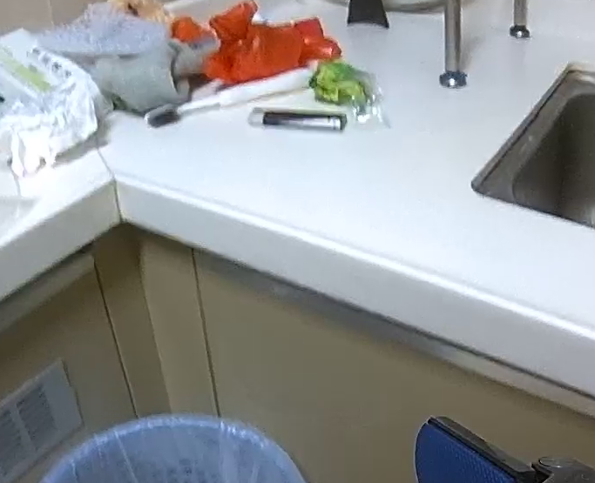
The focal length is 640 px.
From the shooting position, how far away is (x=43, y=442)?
0.528 metres

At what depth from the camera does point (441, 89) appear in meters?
0.629

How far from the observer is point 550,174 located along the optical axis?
589mm

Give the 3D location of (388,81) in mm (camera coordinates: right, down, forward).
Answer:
(96, -162, 652)

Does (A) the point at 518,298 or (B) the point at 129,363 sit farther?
(B) the point at 129,363

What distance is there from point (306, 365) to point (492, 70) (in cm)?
39.2

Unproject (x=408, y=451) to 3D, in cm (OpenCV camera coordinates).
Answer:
(8.6, 15.5, 47.1)

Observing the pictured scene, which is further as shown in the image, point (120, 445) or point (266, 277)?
point (120, 445)

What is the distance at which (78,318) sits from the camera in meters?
0.530

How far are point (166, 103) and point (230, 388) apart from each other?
26.6 cm

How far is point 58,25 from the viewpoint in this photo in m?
0.654

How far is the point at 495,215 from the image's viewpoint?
0.423 meters

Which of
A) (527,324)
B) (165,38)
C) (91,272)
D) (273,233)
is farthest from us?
(165,38)

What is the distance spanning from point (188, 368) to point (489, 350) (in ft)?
1.087

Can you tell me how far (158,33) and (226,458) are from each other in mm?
429

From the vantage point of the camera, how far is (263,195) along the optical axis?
1.495 ft

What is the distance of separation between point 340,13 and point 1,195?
1.979 feet

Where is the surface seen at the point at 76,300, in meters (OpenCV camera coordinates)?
(-0.183, 0.049, 0.523)

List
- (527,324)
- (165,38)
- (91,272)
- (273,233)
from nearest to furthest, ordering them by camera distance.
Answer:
1. (527,324)
2. (273,233)
3. (91,272)
4. (165,38)

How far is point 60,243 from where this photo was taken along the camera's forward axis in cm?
46.4

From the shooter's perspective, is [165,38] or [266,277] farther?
[165,38]

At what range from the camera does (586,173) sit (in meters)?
0.700

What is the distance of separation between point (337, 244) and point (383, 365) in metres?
0.102
